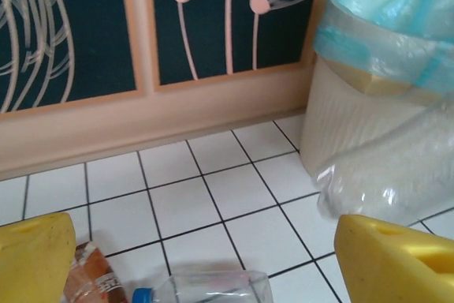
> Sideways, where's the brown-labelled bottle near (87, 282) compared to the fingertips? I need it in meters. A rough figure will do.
left by 0.13 meters
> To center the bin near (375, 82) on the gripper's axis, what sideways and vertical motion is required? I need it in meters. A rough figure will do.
right by 0.20 meters, down by 0.05 meters
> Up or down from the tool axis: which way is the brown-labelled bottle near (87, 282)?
down
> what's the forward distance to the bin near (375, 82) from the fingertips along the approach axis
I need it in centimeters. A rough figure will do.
approx. 27 centimeters
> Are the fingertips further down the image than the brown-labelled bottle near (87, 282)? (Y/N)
N
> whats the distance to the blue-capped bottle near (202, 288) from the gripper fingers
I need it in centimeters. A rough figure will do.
approx. 37 centimeters
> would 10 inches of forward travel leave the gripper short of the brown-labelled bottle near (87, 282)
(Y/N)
N
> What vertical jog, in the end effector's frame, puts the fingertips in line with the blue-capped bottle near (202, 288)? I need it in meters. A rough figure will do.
down by 0.32 meters
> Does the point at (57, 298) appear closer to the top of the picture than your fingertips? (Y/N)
N
